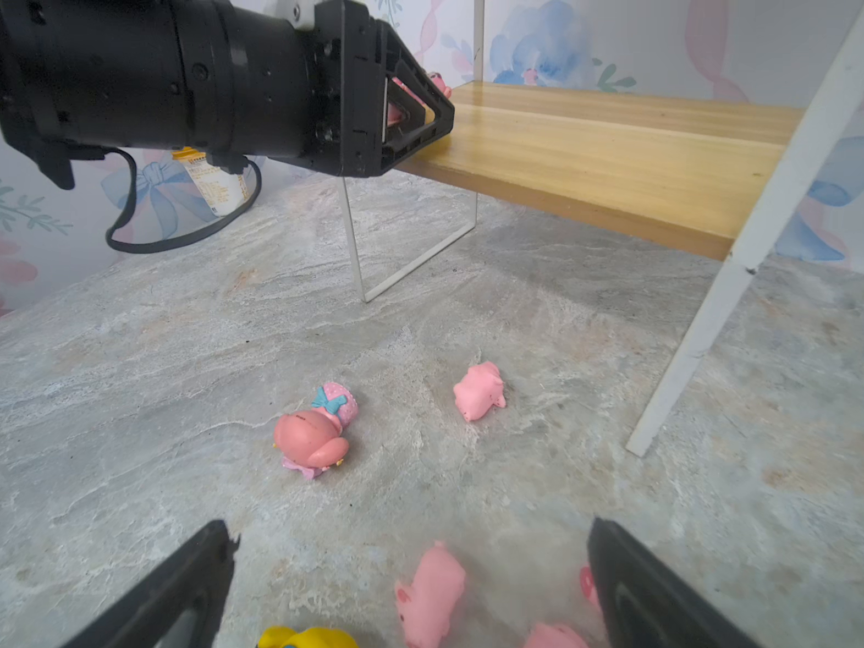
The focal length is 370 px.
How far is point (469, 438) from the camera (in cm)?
28.2
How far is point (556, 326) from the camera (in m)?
0.36
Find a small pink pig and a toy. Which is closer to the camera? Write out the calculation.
Small pink pig: at (426, 601), depth ≈ 18.8 cm
Toy: at (478, 393), depth ≈ 28.0 cm
Depths: 18.8 < 28.0
Closer: small pink pig
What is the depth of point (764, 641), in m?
0.19
